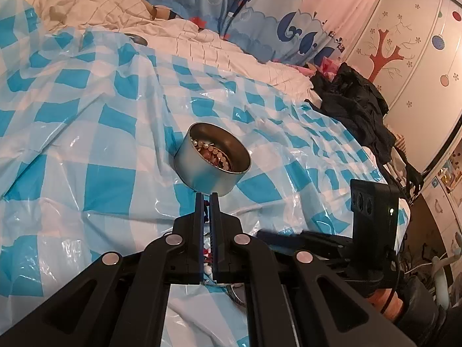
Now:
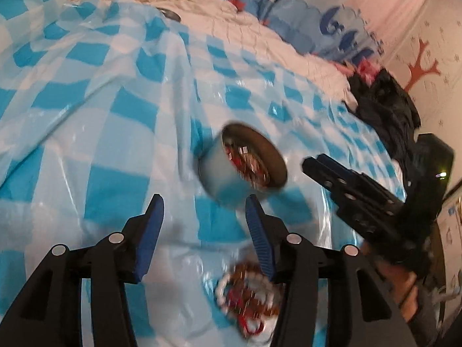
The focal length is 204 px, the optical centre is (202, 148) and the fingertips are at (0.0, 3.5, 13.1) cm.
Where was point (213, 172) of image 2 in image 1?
[186, 165]
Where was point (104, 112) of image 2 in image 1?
[94, 123]
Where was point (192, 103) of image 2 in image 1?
[163, 113]
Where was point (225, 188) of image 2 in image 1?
[198, 176]
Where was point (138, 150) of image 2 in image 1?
[124, 151]
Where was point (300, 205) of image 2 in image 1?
[268, 187]
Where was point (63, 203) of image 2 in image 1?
[66, 199]
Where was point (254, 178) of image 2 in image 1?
[222, 167]
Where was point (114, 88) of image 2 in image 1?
[100, 105]
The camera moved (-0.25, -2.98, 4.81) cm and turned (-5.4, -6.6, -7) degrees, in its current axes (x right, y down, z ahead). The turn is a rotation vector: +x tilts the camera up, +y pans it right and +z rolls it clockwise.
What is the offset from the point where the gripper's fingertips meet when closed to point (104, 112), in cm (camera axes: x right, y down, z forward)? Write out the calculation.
In image 1: (94, 123)
Lens distortion: too large to triangulate
Depth by eye ≈ 18.5 cm
Right of the camera ≈ -9.8 cm
Down from the camera ≈ -3.6 cm
From the fingertips = (right, down, depth) - fingertips = (-9.8, -3.6, 18.5) - (0.0, 3.5, 13.1) = (-9.8, -7.1, 5.4) cm
Would closing now pinch that exact spot? no
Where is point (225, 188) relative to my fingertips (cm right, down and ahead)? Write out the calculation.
In image 1: (198, 176)
Lens distortion: small
Without the rotation = (198, 176) rotated by (5.4, 6.6, 7) degrees = (219, 157)
Disparity in y = 157 - 188 = -31 px
Pixels from centre = 157 - 148 = 9 px
Depth = (focal length × move down - pixels from centre × move ahead) / disparity = (204 × (-2.98) - 9 × 4.81) / (-31) = (-607.92 - 43.29) / (-31) = -651.21 / (-31) = 21.0 cm
Right of the camera = (x - centre x) × depth / focal length = (225 - 202) × 21.0 / 204 = 2.4 cm
Down from the camera = (y - centre y) × depth / focal length = (188 - 148) × 21.0 / 204 = 4.1 cm
From the fingertips = (right, down, depth) - fingertips = (2.4, 4.1, 21.0) - (0.0, 3.5, 13.1) = (2.4, 0.6, 7.9) cm
Would closing now pinch that exact spot? no
